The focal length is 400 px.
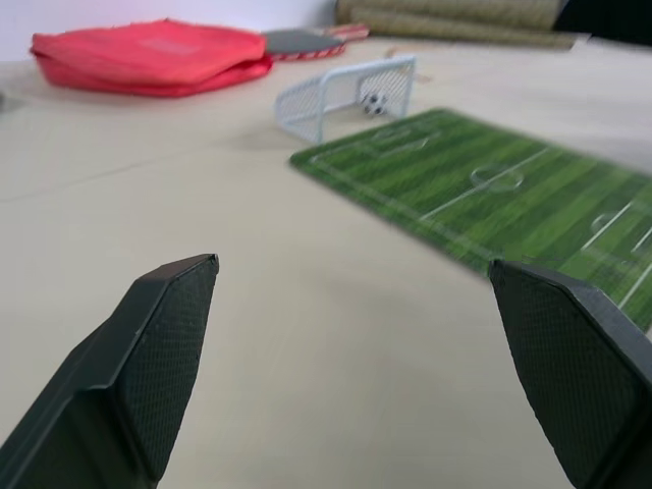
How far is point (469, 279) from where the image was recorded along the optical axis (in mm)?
198

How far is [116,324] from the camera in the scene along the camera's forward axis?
0.209ft

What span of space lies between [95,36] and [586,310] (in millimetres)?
550

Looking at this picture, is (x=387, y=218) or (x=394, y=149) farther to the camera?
(x=394, y=149)

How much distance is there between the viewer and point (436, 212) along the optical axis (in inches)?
9.52

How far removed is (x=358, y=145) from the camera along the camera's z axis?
0.316m

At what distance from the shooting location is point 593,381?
64mm

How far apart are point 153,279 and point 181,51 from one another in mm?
462

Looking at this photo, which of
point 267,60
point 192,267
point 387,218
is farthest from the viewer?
point 267,60

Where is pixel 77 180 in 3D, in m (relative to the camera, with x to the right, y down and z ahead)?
(-0.163, -0.043, 0.262)

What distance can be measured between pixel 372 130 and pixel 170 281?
29.5 centimetres

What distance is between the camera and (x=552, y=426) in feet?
0.241

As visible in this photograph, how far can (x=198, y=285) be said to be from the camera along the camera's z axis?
0.286ft

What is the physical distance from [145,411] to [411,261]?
16.4 centimetres

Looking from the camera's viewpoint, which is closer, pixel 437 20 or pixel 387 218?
pixel 387 218

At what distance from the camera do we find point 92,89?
1.368ft

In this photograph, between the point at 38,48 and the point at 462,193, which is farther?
the point at 38,48

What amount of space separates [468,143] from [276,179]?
0.164 metres

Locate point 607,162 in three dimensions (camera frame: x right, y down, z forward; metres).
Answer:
(0.218, -0.064, 0.307)

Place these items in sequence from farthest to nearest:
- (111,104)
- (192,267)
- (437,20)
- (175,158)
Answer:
(437,20) → (111,104) → (175,158) → (192,267)

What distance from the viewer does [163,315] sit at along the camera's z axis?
68 millimetres

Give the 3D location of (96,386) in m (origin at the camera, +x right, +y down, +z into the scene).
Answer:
(-0.031, 0.019, 0.054)
